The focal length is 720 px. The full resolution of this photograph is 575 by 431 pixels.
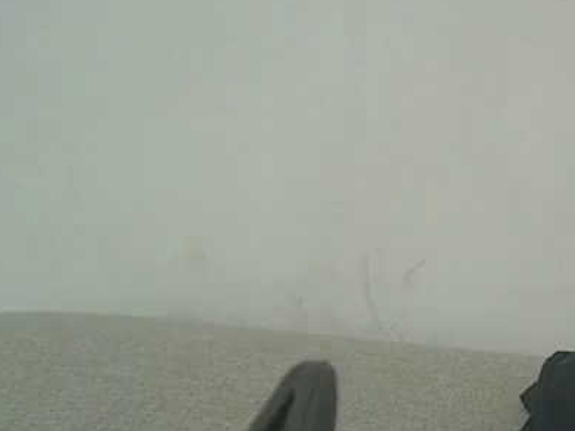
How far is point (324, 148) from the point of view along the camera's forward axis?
565 mm

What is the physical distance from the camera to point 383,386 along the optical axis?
40.1 centimetres

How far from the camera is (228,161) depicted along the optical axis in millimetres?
593

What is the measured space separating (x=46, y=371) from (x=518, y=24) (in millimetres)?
364

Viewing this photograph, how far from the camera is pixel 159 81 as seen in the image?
23.05 inches

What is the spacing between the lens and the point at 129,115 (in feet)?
1.978

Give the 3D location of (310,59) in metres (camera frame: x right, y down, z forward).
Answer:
(0.017, -0.111, 0.543)

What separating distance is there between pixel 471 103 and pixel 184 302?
29.8 cm

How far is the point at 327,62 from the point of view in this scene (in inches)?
21.25

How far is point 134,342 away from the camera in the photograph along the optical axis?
0.478 metres

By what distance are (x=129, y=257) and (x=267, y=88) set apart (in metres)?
0.192

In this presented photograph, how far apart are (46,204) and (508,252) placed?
372 millimetres

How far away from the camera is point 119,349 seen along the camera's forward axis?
1.544ft

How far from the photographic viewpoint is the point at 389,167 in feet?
1.816

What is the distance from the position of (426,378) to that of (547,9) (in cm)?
26.4

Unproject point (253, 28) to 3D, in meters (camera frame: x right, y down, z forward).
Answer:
(-0.022, -0.131, 0.549)

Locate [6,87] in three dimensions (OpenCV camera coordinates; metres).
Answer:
(-0.203, -0.094, 0.625)
